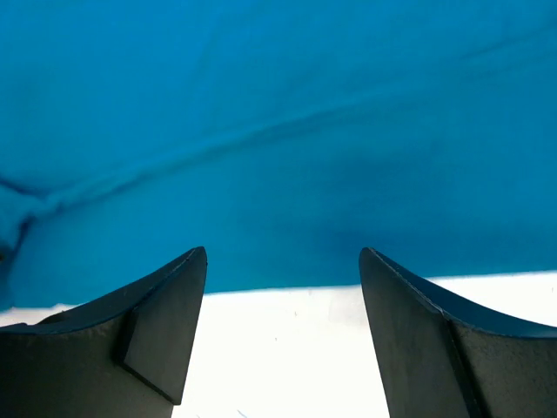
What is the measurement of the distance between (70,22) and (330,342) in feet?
0.98

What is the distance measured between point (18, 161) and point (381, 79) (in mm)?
300

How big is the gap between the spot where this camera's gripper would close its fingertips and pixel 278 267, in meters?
0.09

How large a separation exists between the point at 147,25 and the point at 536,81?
0.24m

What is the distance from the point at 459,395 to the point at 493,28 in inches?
7.50

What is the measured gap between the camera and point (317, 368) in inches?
9.61

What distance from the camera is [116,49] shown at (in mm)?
244

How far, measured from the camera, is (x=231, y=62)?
222mm

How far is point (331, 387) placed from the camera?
0.24m

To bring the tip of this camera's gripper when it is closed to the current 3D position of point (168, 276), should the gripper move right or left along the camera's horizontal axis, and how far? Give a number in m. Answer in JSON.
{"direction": "left", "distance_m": 0.035}

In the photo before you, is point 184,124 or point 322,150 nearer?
point 322,150

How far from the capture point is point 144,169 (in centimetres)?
25.5

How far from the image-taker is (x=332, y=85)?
20.7 cm

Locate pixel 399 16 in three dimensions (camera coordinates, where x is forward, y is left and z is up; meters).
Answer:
(0.190, -0.064, 0.111)

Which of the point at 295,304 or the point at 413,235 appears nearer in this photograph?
the point at 413,235

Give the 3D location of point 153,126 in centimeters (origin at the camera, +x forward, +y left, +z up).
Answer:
(24.6, 9.5, 6.3)

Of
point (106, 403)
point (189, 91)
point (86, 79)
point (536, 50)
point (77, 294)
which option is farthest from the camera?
point (77, 294)

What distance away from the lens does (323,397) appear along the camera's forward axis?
0.25 meters

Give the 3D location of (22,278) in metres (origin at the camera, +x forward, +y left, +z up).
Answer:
(0.308, 0.240, -0.058)

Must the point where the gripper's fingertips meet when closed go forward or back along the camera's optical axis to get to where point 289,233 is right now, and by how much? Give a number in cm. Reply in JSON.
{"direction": "forward", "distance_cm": 8.2}

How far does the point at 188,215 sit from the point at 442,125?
0.585 ft

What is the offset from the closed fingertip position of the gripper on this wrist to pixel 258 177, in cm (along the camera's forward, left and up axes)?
(8.1, 1.6, 4.3)

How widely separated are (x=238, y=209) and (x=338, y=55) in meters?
0.12

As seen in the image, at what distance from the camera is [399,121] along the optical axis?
200 mm

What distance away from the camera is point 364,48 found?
199 mm

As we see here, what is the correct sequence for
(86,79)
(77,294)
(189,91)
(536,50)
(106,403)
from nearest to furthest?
(106,403) < (536,50) < (189,91) < (86,79) < (77,294)

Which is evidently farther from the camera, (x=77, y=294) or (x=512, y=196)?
(x=77, y=294)
